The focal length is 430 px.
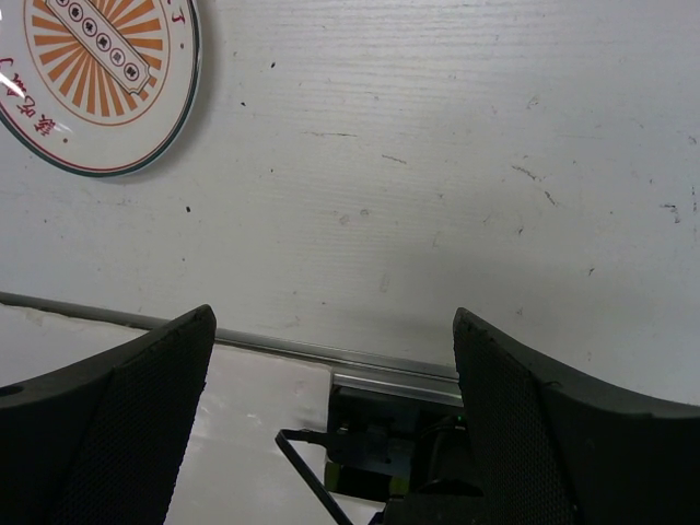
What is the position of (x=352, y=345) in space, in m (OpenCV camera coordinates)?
(0.002, 0.057, 0.320)

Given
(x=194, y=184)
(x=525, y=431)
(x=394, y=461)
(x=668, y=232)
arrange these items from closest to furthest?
(x=525, y=431), (x=668, y=232), (x=194, y=184), (x=394, y=461)

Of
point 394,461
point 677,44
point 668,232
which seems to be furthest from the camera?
point 394,461

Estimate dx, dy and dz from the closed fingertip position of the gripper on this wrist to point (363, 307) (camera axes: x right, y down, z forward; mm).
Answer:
(16, 11, 158)

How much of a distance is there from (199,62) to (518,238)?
0.757 ft

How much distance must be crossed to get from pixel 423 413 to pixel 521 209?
166 millimetres

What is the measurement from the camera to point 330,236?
29.6 centimetres

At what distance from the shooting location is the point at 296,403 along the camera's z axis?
0.340m

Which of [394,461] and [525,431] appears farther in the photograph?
[394,461]

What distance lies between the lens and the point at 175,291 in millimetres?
340

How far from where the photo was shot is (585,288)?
0.881 feet

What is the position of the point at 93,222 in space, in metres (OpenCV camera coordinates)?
(-0.204, -0.037, 0.337)

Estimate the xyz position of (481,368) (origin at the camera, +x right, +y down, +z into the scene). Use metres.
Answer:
(0.034, 0.026, 0.112)

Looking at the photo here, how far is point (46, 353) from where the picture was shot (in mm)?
388

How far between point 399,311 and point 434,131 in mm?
122

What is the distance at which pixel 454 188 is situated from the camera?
267mm

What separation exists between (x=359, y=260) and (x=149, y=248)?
0.550ft

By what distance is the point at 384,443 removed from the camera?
0.340 meters

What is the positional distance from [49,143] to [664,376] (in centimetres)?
45.3

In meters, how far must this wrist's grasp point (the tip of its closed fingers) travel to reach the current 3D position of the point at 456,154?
0.157

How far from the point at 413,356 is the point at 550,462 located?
24.1 centimetres

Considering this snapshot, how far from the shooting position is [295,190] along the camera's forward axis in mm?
291

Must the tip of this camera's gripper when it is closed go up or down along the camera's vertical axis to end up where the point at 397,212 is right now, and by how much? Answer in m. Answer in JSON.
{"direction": "up", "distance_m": 0.053}

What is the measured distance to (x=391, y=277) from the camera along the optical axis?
295 mm

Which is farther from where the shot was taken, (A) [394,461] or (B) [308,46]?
(A) [394,461]

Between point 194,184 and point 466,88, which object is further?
point 194,184

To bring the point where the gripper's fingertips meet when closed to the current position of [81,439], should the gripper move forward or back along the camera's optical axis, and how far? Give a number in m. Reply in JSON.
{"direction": "back", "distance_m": 0.071}
